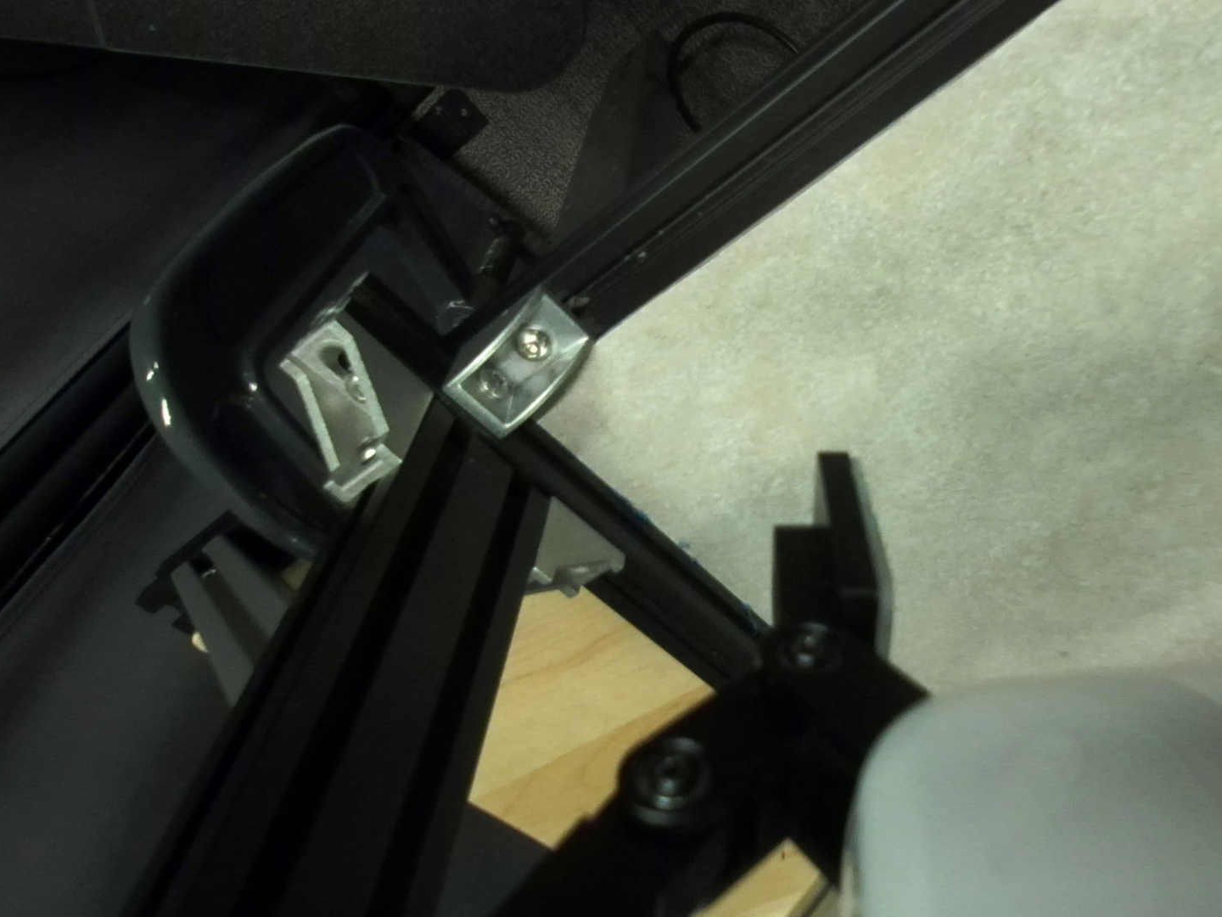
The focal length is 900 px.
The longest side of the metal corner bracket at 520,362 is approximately 3.5 centimeters.
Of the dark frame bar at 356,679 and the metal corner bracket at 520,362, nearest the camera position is the dark frame bar.
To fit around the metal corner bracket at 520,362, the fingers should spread 2.0 centimeters.
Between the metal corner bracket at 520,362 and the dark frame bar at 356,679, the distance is 9.2 centimeters.
